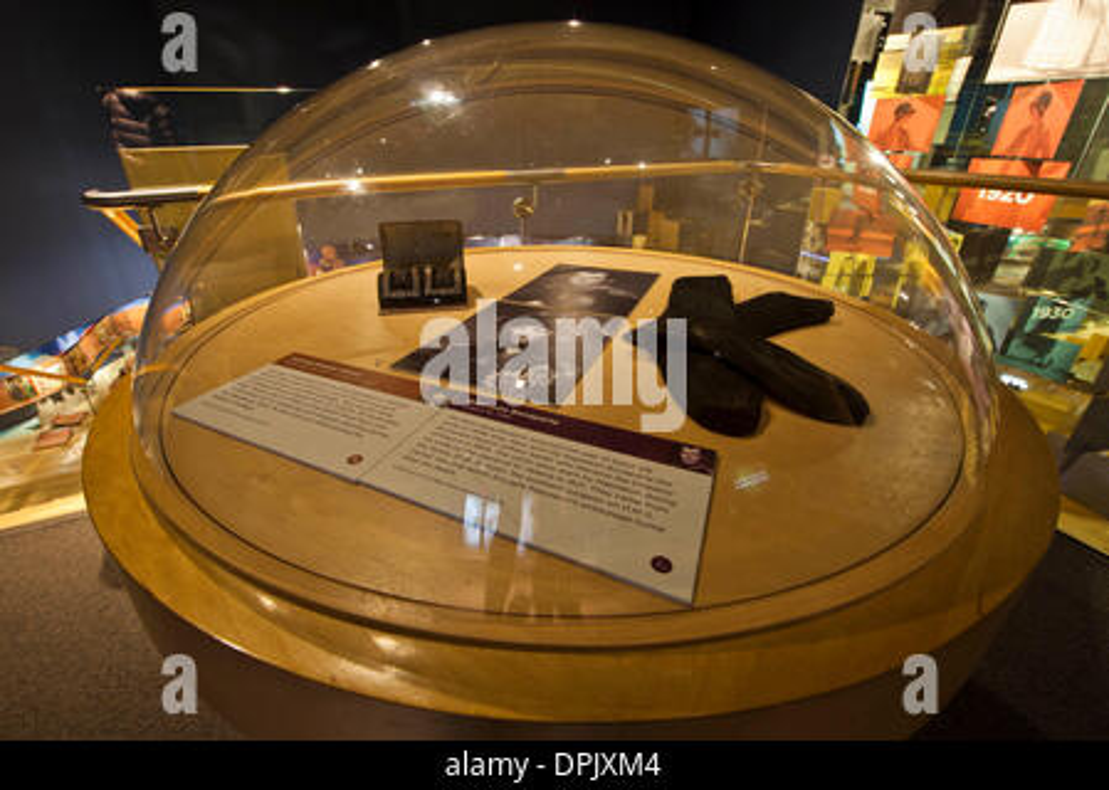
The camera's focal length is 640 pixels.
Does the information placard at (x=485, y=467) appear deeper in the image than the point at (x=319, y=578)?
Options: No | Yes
Yes
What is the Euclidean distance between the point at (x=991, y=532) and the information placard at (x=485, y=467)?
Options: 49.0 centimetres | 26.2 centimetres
49.0 centimetres
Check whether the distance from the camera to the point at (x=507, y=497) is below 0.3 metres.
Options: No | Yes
No
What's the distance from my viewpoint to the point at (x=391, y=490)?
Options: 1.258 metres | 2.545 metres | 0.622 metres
0.622 metres
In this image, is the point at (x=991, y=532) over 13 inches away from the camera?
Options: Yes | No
Yes
